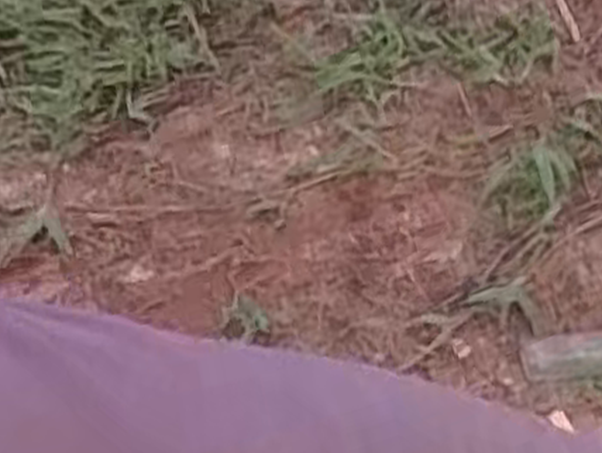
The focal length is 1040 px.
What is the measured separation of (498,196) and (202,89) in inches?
11.87

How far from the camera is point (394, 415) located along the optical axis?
0.986 feet

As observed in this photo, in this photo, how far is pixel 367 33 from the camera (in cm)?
102.0

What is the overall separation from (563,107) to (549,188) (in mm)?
132

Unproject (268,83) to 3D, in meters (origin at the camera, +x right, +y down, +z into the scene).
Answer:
(-0.031, -0.136, 0.992)

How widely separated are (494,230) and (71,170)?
14.52 inches

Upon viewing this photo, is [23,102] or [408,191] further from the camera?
[23,102]

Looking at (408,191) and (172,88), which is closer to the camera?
(408,191)

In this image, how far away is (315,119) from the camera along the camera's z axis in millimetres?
945

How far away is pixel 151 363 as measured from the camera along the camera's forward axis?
268mm

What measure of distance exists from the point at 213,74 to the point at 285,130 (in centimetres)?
10.3

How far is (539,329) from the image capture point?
774 millimetres

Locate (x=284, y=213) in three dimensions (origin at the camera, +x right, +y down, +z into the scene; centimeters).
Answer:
(-1.4, -1.1, 85.8)

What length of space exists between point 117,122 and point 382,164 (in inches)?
9.53

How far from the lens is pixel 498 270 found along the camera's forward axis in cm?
80.6

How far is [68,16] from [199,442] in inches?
34.15

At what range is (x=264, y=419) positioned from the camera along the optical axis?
27.2 centimetres

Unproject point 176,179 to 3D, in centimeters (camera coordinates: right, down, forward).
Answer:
(-10.6, -4.0, 89.8)

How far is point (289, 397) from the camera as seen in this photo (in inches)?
11.01

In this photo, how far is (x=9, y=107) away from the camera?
0.96m

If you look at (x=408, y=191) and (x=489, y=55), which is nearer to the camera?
(x=408, y=191)
